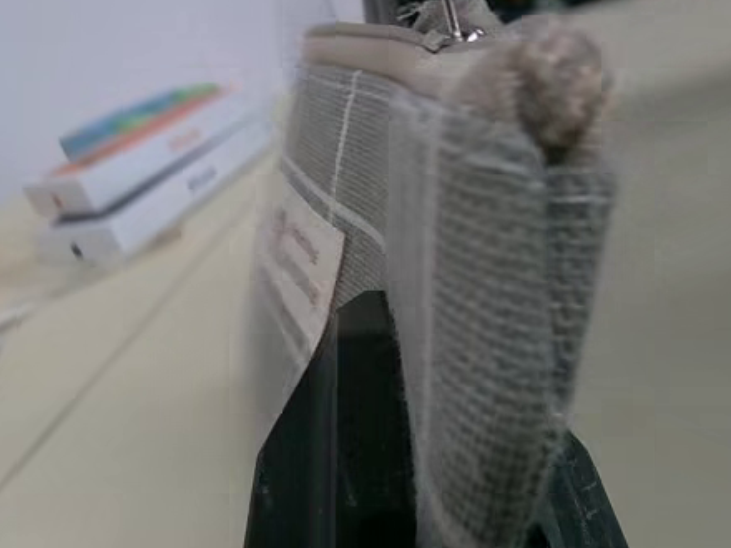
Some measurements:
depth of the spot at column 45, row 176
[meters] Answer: Depth: 0.447 m.
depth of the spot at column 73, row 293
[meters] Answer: Depth: 0.382 m.
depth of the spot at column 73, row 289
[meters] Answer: Depth: 0.388 m.
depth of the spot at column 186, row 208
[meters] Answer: Depth: 0.441 m.
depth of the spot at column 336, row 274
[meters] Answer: Depth: 0.113 m.
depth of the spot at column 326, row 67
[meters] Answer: Depth: 0.122 m.
